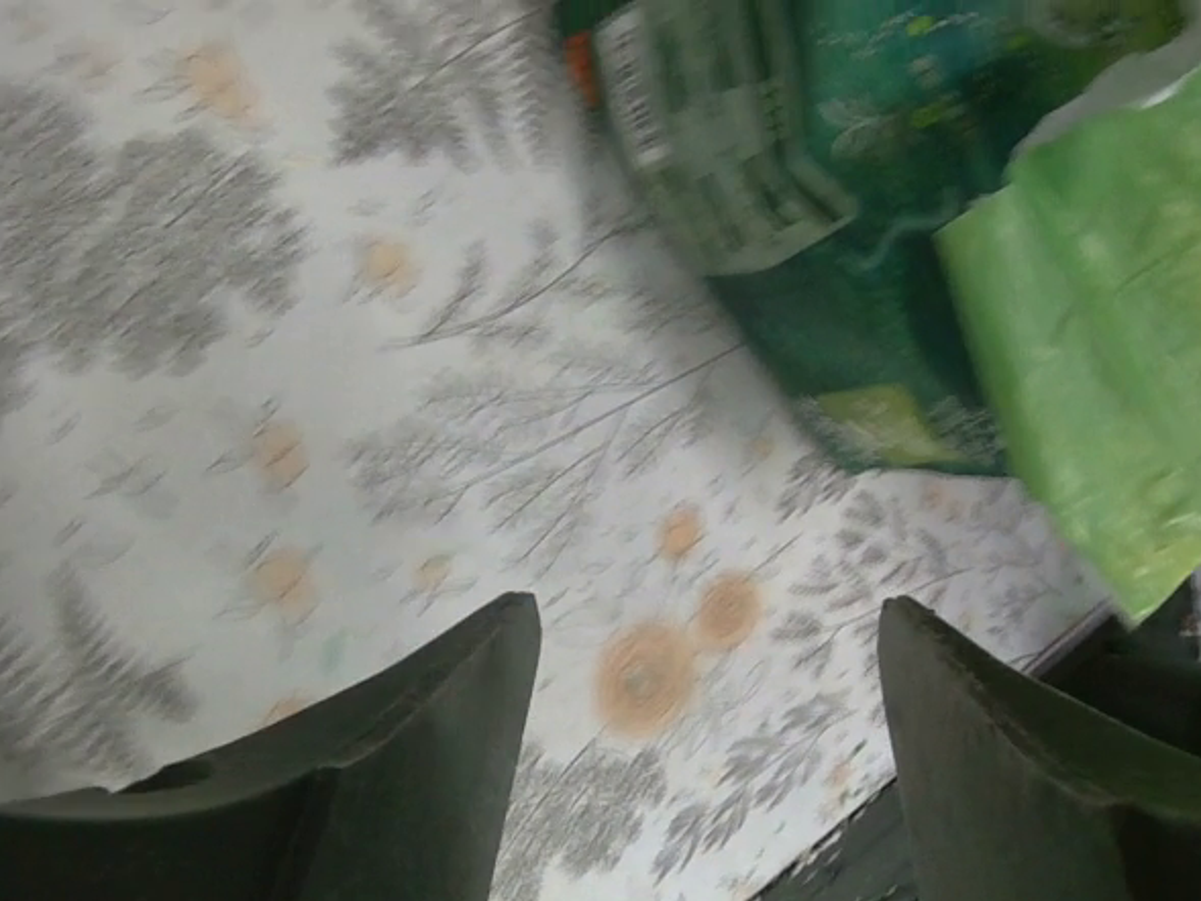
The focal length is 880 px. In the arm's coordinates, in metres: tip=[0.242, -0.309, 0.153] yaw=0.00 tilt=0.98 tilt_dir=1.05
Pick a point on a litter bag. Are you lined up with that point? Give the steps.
Litter bag: at (816, 121)
Where the gripper would land if lowered vertically: (432, 535)
Offset right in the image ≈ 0.058 m
Offset up in the image ≈ 0.103 m
Image right, in the arm's axes = (cos(yaw), sin(yaw)) = (cos(0.00), sin(0.00)) = (1.000, 0.000)
Image up, in the arm's axes = (-sin(yaw), cos(yaw)) = (0.000, 1.000)
Move = offset right × image right + offset up × image up = 0.058 × (1.000, 0.000) + 0.103 × (0.000, 1.000) = (0.058, 0.103) m
Target = tip + move = (0.242, -0.309) + (0.058, 0.103) = (0.300, -0.206) m
Length of the move = √(0.058² + 0.103²) = 0.118 m
Lined up (within 0.02 m)? 0.118 ≥ 0.02, so no
